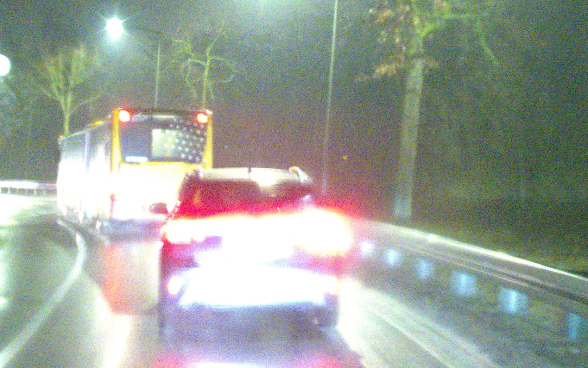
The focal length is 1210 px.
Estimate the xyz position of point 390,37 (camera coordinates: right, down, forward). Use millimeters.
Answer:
(1635, -2457, 20364)

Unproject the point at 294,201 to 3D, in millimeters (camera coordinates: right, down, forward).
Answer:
(7, 153, 10497)

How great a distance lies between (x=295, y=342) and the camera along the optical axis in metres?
10.6

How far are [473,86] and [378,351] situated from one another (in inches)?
968

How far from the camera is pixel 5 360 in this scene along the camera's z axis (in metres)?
9.68

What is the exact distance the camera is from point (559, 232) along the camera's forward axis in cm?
2847

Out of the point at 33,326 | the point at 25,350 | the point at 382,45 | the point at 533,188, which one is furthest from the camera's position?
the point at 533,188

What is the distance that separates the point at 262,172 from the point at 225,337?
4.85 feet

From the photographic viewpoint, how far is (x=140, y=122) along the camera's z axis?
28519 millimetres

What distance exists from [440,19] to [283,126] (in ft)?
31.9

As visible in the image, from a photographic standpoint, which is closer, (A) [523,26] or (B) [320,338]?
(B) [320,338]

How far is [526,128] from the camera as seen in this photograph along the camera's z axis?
30.6 metres

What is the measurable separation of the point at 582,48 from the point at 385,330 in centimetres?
2174

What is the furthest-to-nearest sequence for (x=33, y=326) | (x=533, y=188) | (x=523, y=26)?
1. (x=533, y=188)
2. (x=523, y=26)
3. (x=33, y=326)

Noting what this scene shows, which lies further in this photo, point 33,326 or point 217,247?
point 33,326

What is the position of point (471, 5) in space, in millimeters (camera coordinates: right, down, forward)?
(2748, -2733, 18640)

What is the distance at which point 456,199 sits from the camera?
32046mm

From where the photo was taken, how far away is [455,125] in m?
32.6

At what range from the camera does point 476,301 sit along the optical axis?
13678 mm

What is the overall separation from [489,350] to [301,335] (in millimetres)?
1675

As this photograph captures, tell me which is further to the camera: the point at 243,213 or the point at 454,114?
the point at 454,114

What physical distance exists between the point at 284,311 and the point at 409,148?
1014 cm

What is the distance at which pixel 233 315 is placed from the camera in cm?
1038
